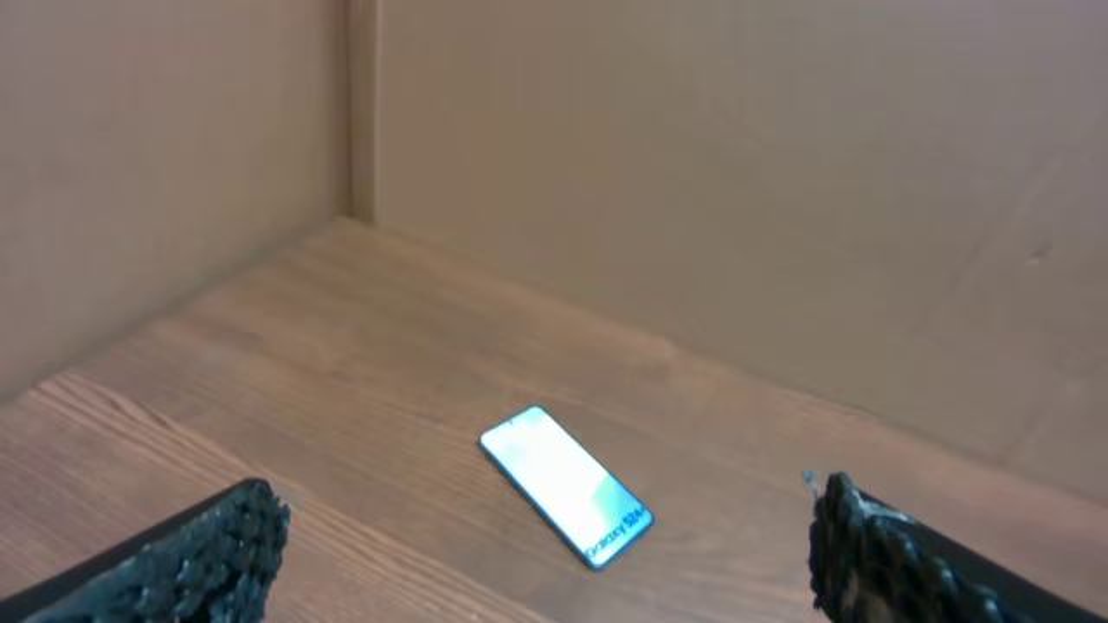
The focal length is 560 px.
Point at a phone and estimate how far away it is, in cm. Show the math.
Location: (598, 516)
Edges: (504, 422), (628, 546)
Size in the image = √((628 − 504)² + (546 − 422)²) = 175 px
Actual size ≈ 15.8 cm
Depth = focal length × actual size ÷ size in the image = 560 × 15.8 ÷ 175 = 50.6 cm
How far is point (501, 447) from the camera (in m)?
0.515
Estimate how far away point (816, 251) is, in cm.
58.4
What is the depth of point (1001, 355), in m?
0.562
